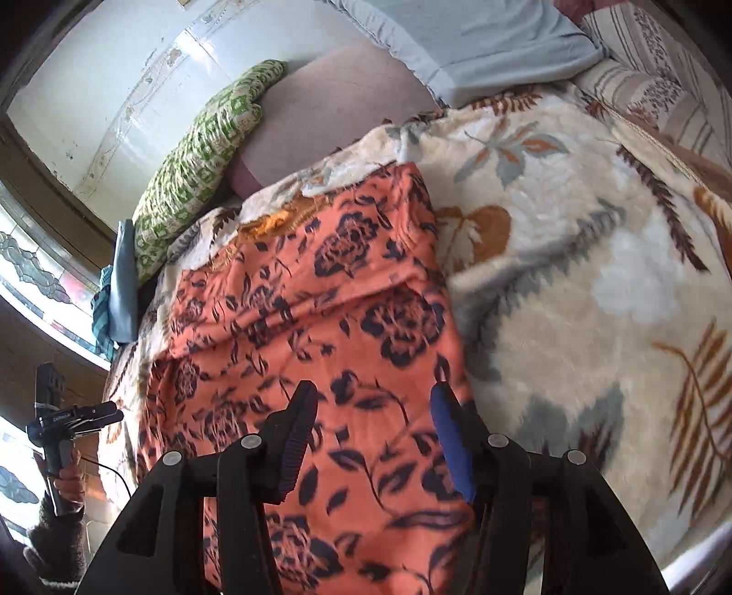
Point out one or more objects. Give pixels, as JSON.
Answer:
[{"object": "dark knit sleeve", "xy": [64, 543]}]

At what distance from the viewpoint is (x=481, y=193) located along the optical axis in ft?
0.913

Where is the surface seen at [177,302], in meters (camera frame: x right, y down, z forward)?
(-0.343, -0.017, 0.414)

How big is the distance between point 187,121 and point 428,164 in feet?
3.006

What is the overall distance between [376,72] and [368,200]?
0.364m

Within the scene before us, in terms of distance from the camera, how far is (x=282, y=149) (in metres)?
0.519

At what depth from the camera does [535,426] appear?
148 millimetres

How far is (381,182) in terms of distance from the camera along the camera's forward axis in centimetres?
30.1

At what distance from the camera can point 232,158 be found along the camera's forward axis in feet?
1.746

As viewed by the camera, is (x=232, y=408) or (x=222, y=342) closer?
(x=232, y=408)

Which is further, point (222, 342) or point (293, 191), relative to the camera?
point (293, 191)

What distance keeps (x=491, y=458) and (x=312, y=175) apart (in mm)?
529

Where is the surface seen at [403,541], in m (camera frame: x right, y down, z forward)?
(0.019, 0.136, 0.126)

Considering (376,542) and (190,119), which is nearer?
(376,542)

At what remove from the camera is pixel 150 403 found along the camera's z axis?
1.042 ft

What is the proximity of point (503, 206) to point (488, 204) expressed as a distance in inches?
0.67

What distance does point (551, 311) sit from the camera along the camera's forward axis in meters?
0.182

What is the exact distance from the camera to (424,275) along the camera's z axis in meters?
0.221
